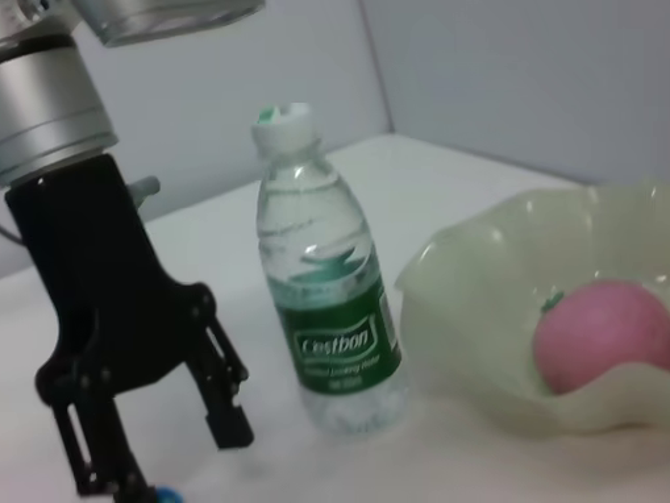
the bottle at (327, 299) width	6 centimeters
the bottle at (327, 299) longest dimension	18 centimeters
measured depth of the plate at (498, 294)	48 centimeters
